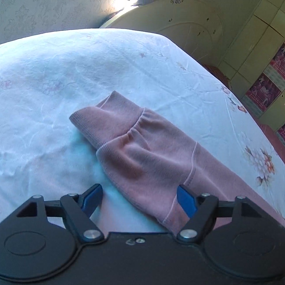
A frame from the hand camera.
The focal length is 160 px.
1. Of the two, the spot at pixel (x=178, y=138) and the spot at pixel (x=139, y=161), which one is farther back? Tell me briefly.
the spot at pixel (x=178, y=138)
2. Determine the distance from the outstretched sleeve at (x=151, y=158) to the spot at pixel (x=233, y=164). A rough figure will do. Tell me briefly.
Close to 7in.
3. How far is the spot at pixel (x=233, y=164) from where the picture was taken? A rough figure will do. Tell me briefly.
Roughly 10in.
